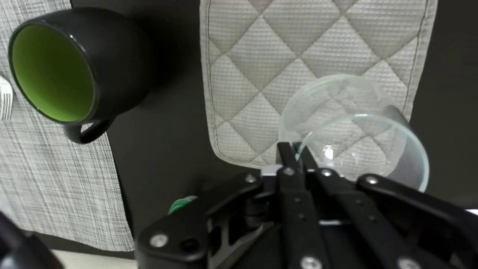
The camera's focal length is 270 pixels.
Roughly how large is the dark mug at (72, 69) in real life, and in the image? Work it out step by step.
True size ≈ 12.1 cm
Endpoints: (31, 105), (131, 19)
Size in pixels = √((131 - 31)² + (105 - 19)²) = 132 px
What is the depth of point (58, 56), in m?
0.26
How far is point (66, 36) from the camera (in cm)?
21.0
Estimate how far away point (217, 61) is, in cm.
29.1
